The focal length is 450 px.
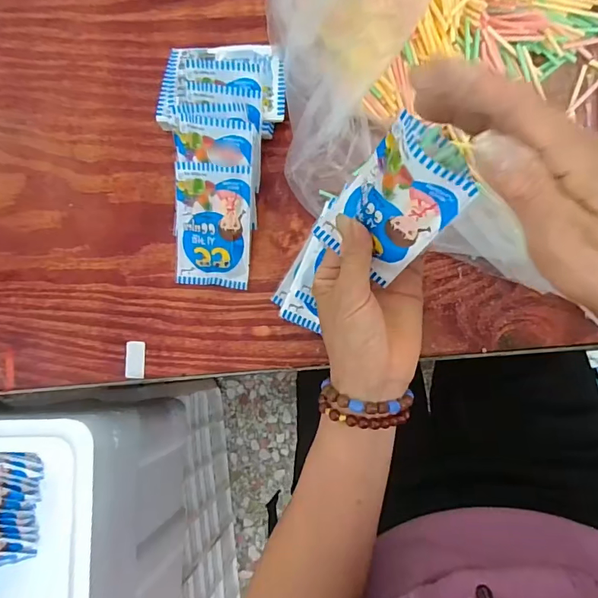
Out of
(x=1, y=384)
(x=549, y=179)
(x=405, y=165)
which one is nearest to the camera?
(x=549, y=179)

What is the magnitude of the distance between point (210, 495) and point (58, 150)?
2.232 ft

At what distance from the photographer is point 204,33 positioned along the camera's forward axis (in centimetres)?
42.5

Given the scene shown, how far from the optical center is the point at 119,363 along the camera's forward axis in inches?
15.84

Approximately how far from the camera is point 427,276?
381 mm

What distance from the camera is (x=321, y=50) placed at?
0.368 metres

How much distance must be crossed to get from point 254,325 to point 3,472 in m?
0.398

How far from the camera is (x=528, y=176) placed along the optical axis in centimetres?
19.6

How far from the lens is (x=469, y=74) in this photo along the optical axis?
7.93 inches

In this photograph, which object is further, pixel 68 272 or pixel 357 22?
pixel 68 272

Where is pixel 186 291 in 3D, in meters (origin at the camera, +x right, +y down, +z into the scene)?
(-0.100, -0.006, 0.402)

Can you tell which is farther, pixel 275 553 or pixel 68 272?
pixel 68 272

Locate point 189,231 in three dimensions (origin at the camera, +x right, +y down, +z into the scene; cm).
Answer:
(-9.6, -5.9, 39.3)

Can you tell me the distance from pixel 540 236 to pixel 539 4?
286 millimetres

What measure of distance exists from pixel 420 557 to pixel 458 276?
0.718ft

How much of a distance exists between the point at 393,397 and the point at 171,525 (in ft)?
1.211

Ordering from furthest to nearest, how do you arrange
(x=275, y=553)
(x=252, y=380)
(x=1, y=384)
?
(x=252, y=380)
(x=1, y=384)
(x=275, y=553)

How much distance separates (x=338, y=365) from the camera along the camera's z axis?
0.304 meters

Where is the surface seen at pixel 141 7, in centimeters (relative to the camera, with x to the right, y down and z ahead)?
(-15.2, -28.1, 43.6)

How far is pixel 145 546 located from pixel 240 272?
30.7 centimetres

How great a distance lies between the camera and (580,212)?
0.195 metres

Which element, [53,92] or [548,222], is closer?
[548,222]

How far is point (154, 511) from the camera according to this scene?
48.9 centimetres
